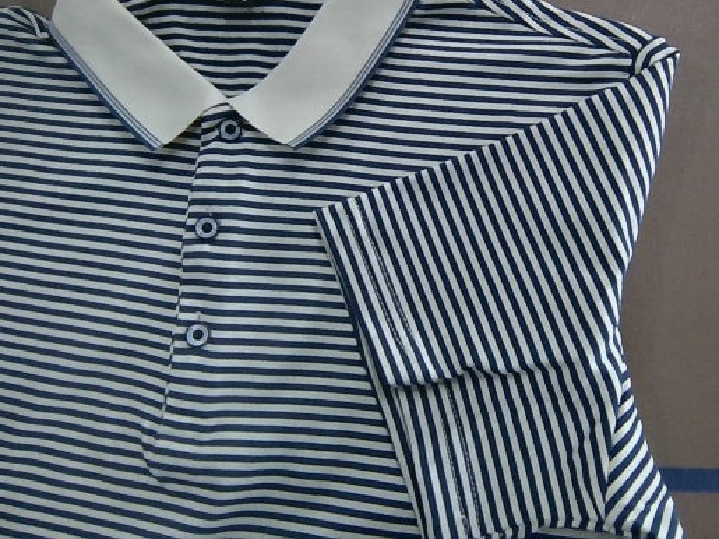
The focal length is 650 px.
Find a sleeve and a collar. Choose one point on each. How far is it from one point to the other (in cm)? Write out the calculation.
Sleeve: at (482, 263), depth ~ 29.6 cm
Collar: at (154, 91), depth ~ 32.1 cm
Gap in the image plane ~ 18.1 cm
Depth gap = 32.1 - 29.6 = 2.5 cm
Straight-line distance = sqrt(gap in the image plane**2 + depth gap**2) = sqrt(18.1**2 + 2.5**2) = 18.3 cm
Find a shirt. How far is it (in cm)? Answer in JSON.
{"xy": [317, 190], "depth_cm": 31.0}
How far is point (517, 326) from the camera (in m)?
0.285
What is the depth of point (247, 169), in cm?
31.1
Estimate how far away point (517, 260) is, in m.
0.294
